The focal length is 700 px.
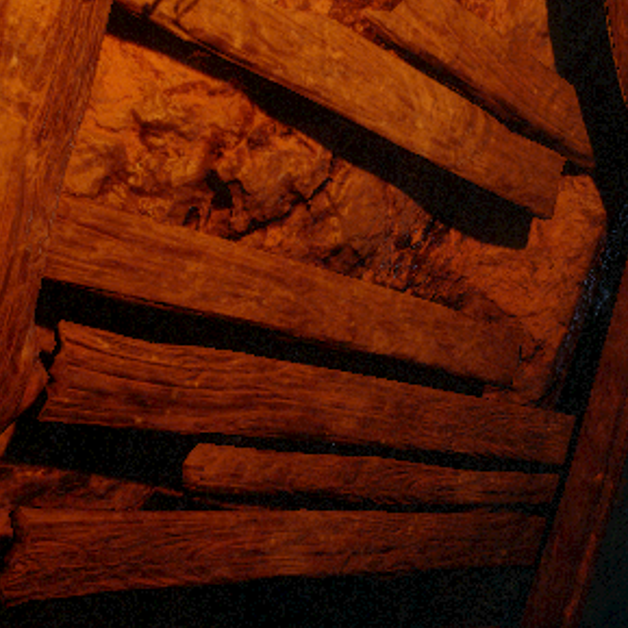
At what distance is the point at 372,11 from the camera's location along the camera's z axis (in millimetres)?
2152

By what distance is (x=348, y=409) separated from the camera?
2348mm

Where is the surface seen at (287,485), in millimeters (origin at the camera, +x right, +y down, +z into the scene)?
(-82, 568, 2254)

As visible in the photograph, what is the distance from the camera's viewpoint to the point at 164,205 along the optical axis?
2082mm

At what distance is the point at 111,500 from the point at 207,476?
0.35m

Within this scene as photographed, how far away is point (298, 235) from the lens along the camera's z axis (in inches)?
94.8

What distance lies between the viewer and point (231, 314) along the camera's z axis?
6.61ft

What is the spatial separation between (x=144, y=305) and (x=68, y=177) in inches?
15.3

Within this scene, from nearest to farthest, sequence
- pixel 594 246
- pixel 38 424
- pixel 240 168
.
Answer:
pixel 38 424 < pixel 240 168 < pixel 594 246

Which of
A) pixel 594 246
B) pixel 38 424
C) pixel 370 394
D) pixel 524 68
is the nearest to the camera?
pixel 38 424

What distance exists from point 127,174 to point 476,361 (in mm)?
1460

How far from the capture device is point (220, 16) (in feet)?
6.15

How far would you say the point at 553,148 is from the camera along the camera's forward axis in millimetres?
2811

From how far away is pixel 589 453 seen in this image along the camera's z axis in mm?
2975

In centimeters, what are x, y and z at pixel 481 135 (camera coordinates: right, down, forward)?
(60, -63, 250)

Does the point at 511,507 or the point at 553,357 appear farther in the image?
the point at 511,507

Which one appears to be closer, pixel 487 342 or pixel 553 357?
pixel 487 342

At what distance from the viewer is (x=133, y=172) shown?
199cm

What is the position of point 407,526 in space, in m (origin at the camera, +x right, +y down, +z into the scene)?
(0.36, 0.82, 2.60)

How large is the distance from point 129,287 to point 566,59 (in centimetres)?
204

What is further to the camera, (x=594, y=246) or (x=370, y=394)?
(x=594, y=246)

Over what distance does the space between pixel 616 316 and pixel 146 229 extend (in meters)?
2.14

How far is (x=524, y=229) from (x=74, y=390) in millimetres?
2098
